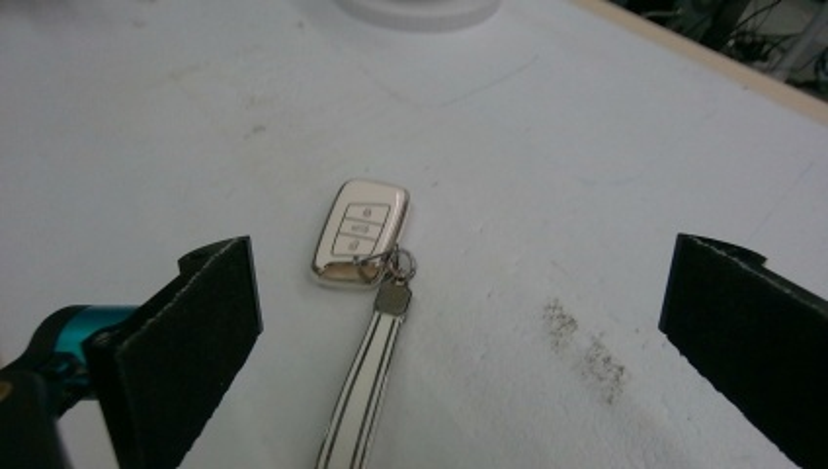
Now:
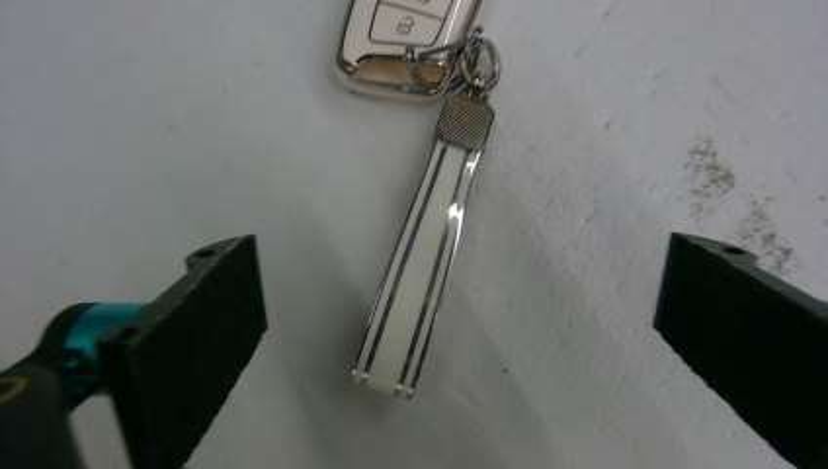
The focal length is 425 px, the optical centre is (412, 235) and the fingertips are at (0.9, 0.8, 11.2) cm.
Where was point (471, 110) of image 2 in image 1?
[397, 291]
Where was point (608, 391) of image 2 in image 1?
out of view
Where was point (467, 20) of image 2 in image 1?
[392, 239]
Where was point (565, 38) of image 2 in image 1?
[456, 245]
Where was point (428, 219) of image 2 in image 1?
[368, 360]
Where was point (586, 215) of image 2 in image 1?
[481, 354]
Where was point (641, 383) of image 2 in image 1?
out of view
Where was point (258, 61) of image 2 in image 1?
[262, 271]
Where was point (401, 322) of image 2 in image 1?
[348, 433]
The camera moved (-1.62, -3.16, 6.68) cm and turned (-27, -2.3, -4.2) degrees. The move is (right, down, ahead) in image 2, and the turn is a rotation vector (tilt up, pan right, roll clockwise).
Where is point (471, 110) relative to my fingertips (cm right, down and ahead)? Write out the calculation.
In image 1: (397, 291)
Lens distortion: small
With the camera's turn undone = (397, 291) rotated by (27, 2.3, 4.2) degrees = (418, 84)
Parallax in x = 418 - 471 = -53 px
Pixels from centre = 418 - 412 = 6 px
Depth = (focal length · move right - pixels from centre · move ahead) / parallax = (425 · (-1.62) - 6 · 6.68) / (-53) = (-688.5 - 40.08) / (-53) = -728.58 / (-53) = 13.7 cm
Right of the camera = (x - centre x) · depth / focal length = (471 - 412) · 13.7 / 425 = 1.9 cm
Down from the camera = (y - centre y) · depth / focal length = (110 - 235) · 13.7 / 425 = -4.0 cm
From the fingertips = (right, down, depth) - fingertips = (1.9, -4.0, 13.7) - (0.9, 0.8, 11.2) = (1.0, -4.8, 2.5) cm
Would closing now pinch that exact spot? no
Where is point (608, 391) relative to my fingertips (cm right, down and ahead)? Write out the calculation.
In image 1: out of view, so can't triangulate
Depth ≈ 12.6 cm
Right of the camera = (x - centre x) · depth / focal length = (608 - 412) · 12.6 / 425 = 5.8 cm
Down from the camera = (y - centre y) · depth / focal length = (391 - 235) · 12.6 / 425 = 4.6 cm
From the fingertips = (right, down, depth) - fingertips = (5.8, 4.6, 12.6) - (0.9, 0.8, 11.2) = (4.9, 3.8, 1.4) cm
Would closing now pinch that exact spot? no
